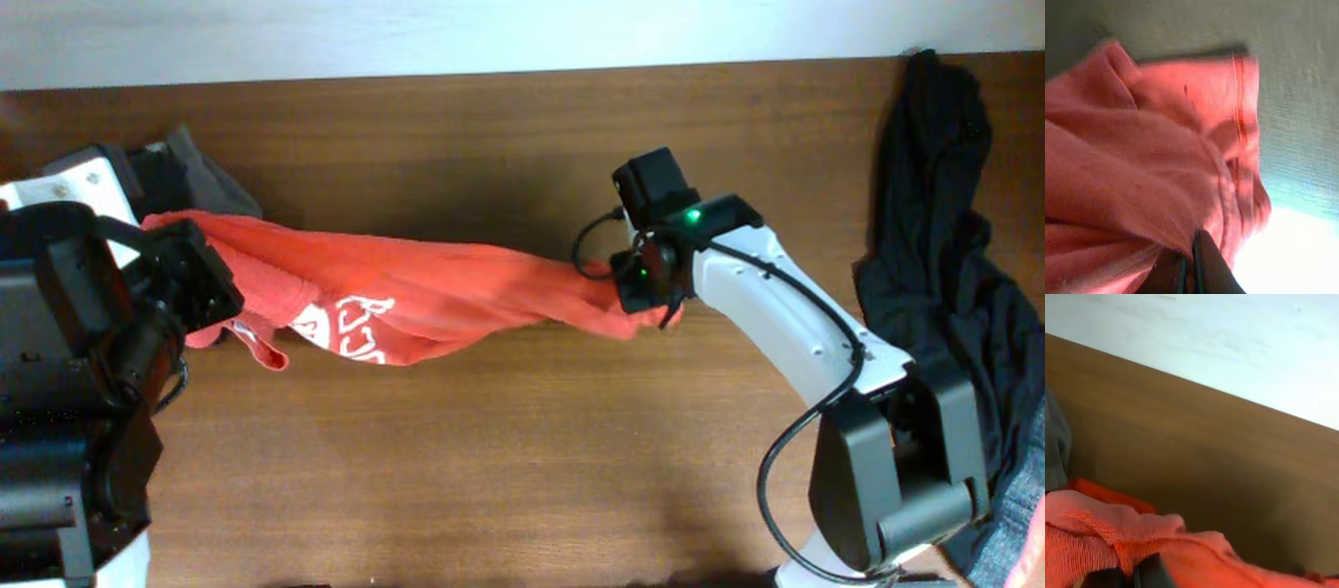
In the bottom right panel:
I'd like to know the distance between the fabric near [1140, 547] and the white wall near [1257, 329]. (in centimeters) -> Straight line: 55.8 cm.
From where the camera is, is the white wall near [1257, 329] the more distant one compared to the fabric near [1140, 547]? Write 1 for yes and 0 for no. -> 1
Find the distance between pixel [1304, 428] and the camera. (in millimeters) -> 740 mm or so.
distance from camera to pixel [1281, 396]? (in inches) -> It's about 27.8 in away.
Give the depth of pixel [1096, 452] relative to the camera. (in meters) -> Pixel [1096, 452] sits about 0.537 m away.
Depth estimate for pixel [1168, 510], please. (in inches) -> It's roughly 21.0 in from the lens.
